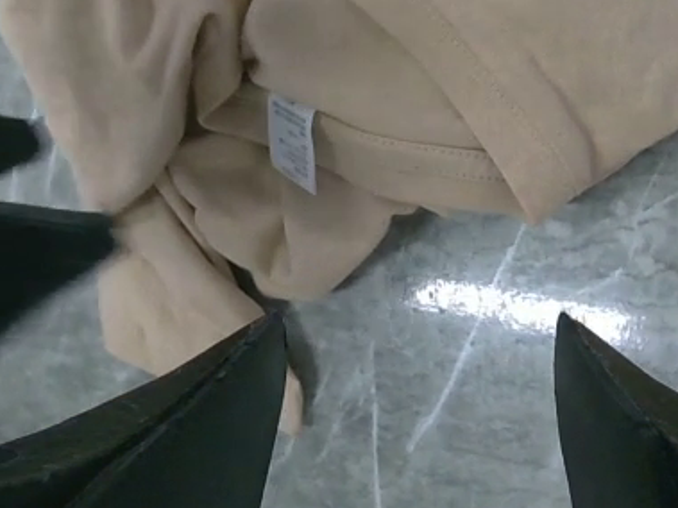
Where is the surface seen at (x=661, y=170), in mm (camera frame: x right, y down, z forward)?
(105, -27, 217)

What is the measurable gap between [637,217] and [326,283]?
0.12 m

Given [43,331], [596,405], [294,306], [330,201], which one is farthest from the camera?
[43,331]

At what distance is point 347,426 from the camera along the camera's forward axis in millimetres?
310

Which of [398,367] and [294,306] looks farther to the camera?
[294,306]

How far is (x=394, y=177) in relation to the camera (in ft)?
0.75

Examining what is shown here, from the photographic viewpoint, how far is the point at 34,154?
268 mm

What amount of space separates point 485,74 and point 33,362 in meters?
0.35

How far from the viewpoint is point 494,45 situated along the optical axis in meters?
0.19

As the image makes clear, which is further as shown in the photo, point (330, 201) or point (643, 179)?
point (330, 201)

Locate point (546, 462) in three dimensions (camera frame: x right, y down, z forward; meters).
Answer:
(0.078, 0.078, 0.256)

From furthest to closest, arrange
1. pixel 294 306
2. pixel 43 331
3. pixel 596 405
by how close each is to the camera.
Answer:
1. pixel 43 331
2. pixel 294 306
3. pixel 596 405

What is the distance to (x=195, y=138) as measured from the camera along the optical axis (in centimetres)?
29.4

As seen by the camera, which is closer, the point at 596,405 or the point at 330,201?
the point at 596,405

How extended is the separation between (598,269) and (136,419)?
0.595ft

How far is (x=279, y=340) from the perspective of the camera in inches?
5.89

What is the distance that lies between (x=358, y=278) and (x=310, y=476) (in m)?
0.10

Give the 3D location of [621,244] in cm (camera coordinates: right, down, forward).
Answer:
(9.6, -0.3, 22.8)

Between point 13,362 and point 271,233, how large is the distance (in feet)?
0.83

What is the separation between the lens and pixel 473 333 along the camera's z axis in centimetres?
26.7

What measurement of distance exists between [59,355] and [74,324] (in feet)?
0.08

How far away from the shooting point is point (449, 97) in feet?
0.66

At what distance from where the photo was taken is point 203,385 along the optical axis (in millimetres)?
109
